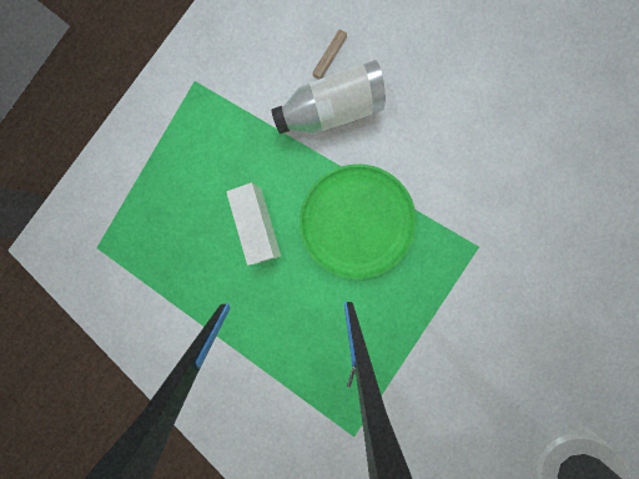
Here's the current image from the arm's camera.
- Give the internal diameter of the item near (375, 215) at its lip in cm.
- ~13.7 cm
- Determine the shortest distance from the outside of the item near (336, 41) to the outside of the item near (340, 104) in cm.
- ~2.7 cm
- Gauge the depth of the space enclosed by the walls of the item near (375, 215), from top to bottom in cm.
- ~0.9 cm
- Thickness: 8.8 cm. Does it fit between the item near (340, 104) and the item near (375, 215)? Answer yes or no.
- No
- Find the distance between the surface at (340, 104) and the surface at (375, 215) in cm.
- ~13.6 cm
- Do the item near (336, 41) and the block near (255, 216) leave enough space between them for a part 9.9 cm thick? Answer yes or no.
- Yes
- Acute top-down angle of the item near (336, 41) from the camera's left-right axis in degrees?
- ~58°
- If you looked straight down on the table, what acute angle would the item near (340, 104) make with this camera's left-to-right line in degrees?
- ~16°
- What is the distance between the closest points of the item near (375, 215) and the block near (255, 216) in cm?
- ~3.6 cm
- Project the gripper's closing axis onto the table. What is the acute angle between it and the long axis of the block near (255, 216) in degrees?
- ~74°
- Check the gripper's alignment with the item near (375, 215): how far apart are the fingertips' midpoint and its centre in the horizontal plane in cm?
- ~7.9 cm
